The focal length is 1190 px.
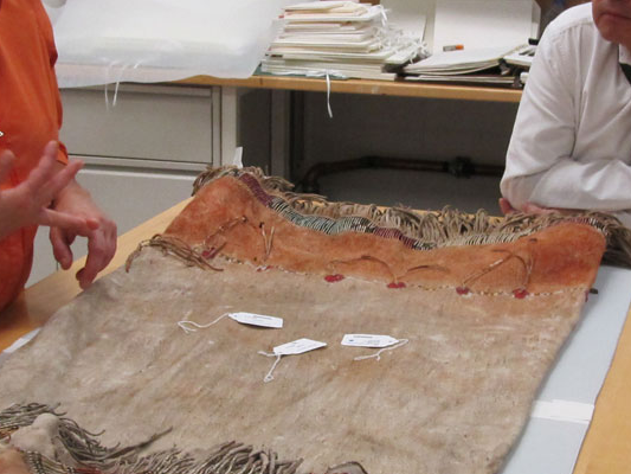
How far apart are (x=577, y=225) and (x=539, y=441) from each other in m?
0.57

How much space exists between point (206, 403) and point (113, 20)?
7.86 ft

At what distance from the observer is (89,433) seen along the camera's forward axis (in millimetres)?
1213

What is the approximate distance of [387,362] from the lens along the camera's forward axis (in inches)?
56.0

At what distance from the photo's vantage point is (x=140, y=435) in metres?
1.22

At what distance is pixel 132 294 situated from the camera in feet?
5.27

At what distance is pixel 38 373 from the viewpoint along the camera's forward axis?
1.34 m

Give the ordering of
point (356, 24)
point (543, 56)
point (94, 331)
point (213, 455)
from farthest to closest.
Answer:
point (356, 24), point (543, 56), point (94, 331), point (213, 455)

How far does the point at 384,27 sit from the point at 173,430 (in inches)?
92.6

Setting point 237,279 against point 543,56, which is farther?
point 543,56

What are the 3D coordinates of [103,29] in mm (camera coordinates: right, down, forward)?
(-620, -608, 3475)

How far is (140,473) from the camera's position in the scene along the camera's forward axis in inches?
43.6

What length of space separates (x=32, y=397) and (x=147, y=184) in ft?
7.11

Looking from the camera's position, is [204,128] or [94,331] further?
[204,128]

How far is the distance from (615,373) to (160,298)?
60 cm

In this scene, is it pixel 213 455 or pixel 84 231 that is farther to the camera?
pixel 84 231

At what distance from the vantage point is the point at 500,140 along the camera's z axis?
387 centimetres

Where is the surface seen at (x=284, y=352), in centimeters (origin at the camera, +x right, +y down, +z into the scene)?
(-4, 14, 144)

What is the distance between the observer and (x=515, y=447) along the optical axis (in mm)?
1237

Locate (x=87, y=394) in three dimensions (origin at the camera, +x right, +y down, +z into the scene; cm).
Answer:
(-25, 17, 131)

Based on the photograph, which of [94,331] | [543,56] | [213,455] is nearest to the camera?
[213,455]

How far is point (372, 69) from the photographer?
130 inches

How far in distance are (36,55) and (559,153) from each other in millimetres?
948
